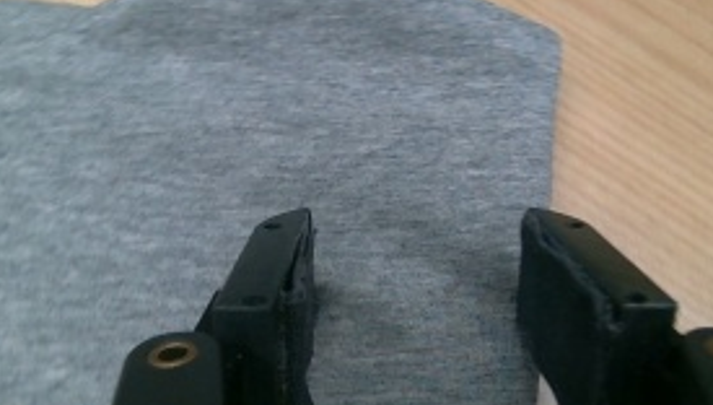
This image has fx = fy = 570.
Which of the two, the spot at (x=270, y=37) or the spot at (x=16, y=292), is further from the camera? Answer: The spot at (x=270, y=37).
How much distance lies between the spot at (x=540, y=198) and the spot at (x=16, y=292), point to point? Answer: 10.3 cm.
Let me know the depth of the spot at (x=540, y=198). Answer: 10.7 cm.
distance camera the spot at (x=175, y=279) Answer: 9.7 cm.
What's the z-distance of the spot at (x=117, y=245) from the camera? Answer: 11.5 cm.
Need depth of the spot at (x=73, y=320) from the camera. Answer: 10.6 cm.
